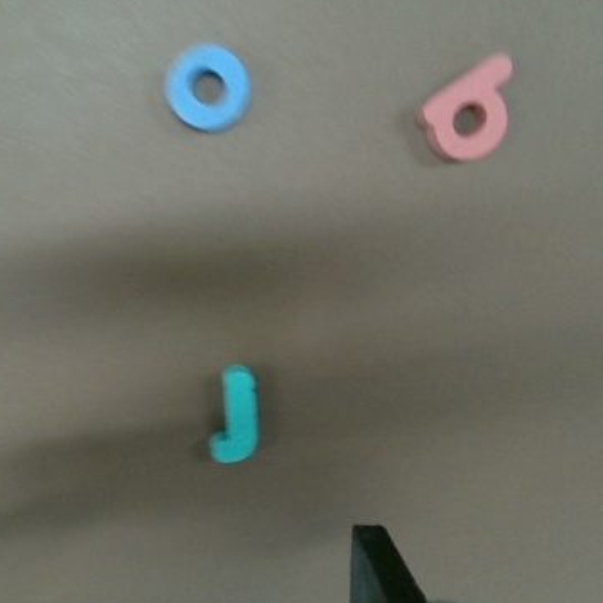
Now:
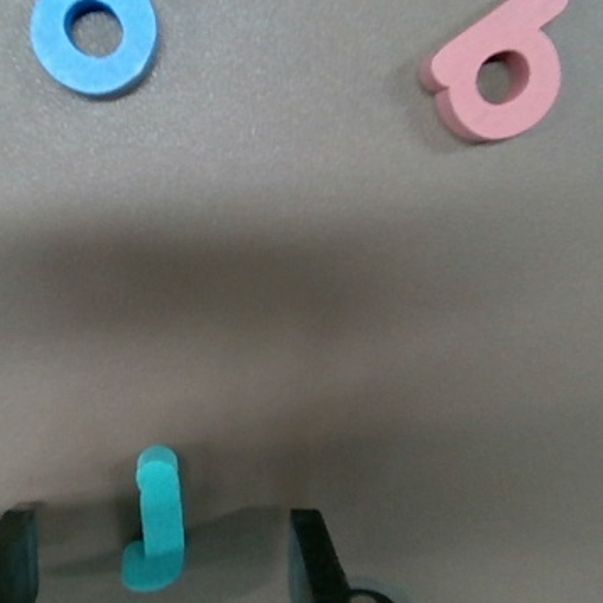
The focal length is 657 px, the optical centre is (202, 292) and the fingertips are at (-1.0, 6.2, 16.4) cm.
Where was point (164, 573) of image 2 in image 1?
[243, 450]
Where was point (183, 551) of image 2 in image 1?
[255, 435]
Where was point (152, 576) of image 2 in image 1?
[234, 452]
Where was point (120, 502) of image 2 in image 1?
[208, 404]
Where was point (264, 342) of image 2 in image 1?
[309, 295]
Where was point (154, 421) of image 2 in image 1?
[232, 347]
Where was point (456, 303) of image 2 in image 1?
[440, 269]
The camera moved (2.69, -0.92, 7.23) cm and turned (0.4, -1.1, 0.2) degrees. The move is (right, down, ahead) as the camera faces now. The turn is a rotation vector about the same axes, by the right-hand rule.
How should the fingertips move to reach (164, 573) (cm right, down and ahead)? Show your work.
In image 1: (243, 450)
Lens distortion: small
Without the rotation = (243, 450) rotated by (-0.4, 1.1, -0.2) degrees = (256, 455)
Disparity in y = 455 - 573 = -118 px
Pixels from centre = 455 - 292 = 163 px
Depth = (focal length * move down - pixels from centre * move ahead) / disparity = (657 * (-0.92) - 163 * 7.23) / (-118) = (-604.44 - 1178.49) / (-118) = -1782.93 / (-118) = 15.1 cm
Right of the camera = (x - centre x) * depth / focal length = (164 - 202) * 15.1 / 657 = -0.9 cm
Down from the camera = (y - centre y) * depth / focal length = (573 - 292) * 15.1 / 657 = 6.5 cm
Offset = (right, down, depth) - fingertips = (-0.9, 6.5, 15.1) - (-1.0, 6.2, 16.4) = (0.1, 0.3, -1.3) cm
Is that point where the fingertips would close? yes
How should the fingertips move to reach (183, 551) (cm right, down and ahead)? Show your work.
In image 1: (255, 435)
Lens distortion: small
Without the rotation = (255, 435) rotated by (-0.4, 1.1, -0.2) degrees = (268, 440)
Disparity in y = 440 - 551 = -111 px
Pixels from centre = 440 - 292 = 148 px
Depth = (focal length * move down - pixels from centre * move ahead) / disparity = (657 * (-0.92) - 148 * 7.23) / (-111) = (-604.44 - 1070.04) / (-111) = -1674.48 / (-111) = 15.1 cm
Right of the camera = (x - centre x) * depth / focal length = (183 - 202) * 15.1 / 657 = -0.4 cm
Down from the camera = (y - centre y) * depth / focal length = (551 - 292) * 15.1 / 657 = 6.0 cm
Offset = (right, down, depth) - fingertips = (-0.4, 6.0, 15.1) - (-1.0, 6.2, 16.4) = (0.6, -0.2, -1.3) cm
Is that point where the fingertips would close? yes
